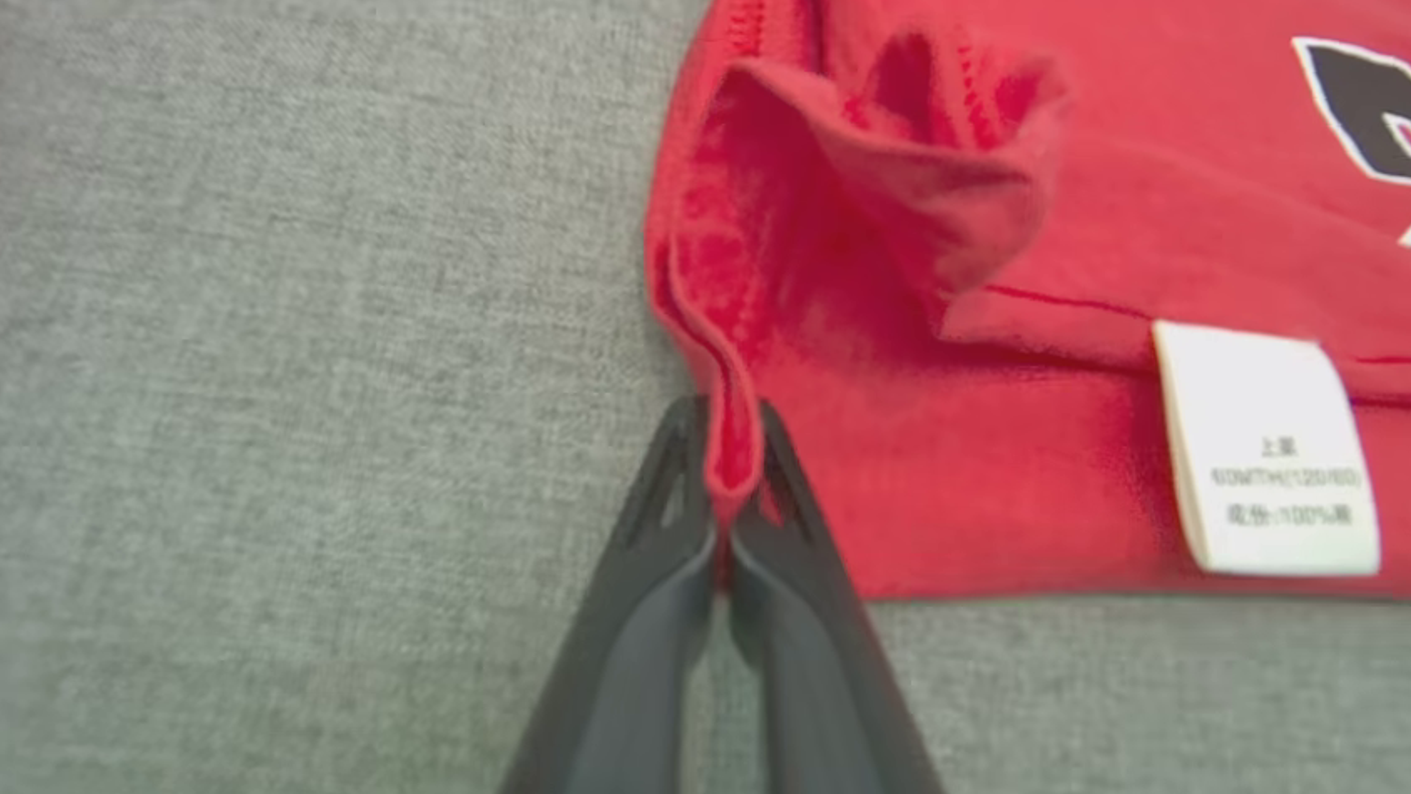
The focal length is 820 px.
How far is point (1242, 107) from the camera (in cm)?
15.9
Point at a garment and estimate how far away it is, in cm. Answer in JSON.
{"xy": [1139, 66], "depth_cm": 15.8}
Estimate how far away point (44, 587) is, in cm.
8.7
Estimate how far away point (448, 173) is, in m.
0.12
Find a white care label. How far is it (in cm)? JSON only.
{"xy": [1279, 520], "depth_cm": 10.6}
